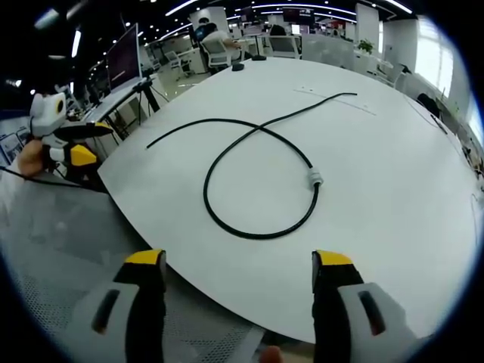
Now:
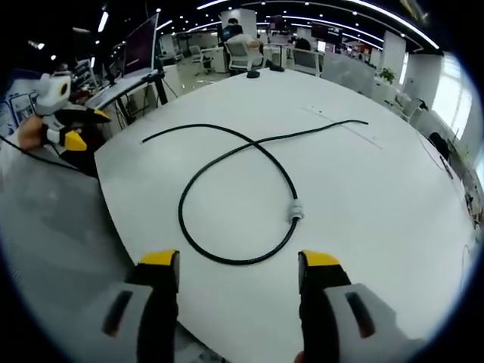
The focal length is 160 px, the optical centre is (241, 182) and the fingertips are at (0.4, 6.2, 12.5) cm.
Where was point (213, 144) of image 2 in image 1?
[220, 135]
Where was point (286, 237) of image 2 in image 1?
[312, 204]
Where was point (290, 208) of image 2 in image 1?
[309, 176]
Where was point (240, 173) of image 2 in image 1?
[254, 155]
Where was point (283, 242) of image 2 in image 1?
[310, 208]
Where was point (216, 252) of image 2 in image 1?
[250, 230]
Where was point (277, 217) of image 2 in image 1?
[299, 187]
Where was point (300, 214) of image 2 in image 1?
[319, 179]
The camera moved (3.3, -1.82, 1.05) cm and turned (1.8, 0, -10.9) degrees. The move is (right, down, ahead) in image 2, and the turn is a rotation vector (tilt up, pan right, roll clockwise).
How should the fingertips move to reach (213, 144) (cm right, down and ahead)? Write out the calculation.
Match in image 1: (220, 135)
Lens distortion: small
Without the rotation = (220, 135) rotated by (-1.8, 0, 10.9) degrees = (229, 137)
Parallax in x = 229 − 213 = 16 px
Pixels from centre = 229 − 241 = -12 px
Depth = (focal length × move right − pixels from centre × move ahead) / parallax = (160 × 3.3 − (-12) × 1.05) / 16 = (528 − (-12.6)) / 16 = 540.6 / 16 = 33.8 cm
Right of the camera ≈ -6.0 cm
Down from the camera ≈ -8.4 cm
From the fingertips = (right, down, depth) − fingertips = (-6.0, -8.4, 33.8) − (0.4, 6.2, 12.5) = (-6.4, -14.6, 21.3) cm
Is that point where the fingertips would close? no
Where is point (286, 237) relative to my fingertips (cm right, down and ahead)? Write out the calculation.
Match in image 1: (312, 204)
Lens distortion: too large to triangulate
Estimated depth ≈ 19.6 cm
Right of the camera ≈ 5.9 cm
Down from the camera ≈ 7.3 cm
From the fingertips = (right, down, depth) − fingertips = (5.9, 7.3, 19.6) − (0.4, 6.2, 12.5) = (5.5, 1.1, 7.1) cm
Is that point where the fingertips would close? no
